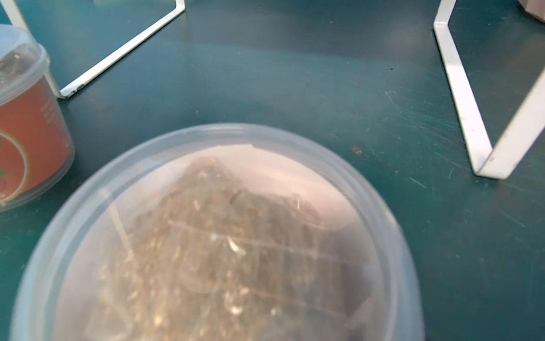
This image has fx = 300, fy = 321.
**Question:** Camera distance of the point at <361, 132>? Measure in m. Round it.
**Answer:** approx. 0.20 m

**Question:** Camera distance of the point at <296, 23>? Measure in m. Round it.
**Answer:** approx. 0.35 m

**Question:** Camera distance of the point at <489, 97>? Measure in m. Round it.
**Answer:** approx. 0.24 m

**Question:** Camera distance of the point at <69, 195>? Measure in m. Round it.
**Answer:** approx. 0.15 m

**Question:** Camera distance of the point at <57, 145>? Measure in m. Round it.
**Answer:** approx. 0.15 m

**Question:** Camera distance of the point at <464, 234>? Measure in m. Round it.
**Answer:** approx. 0.15 m

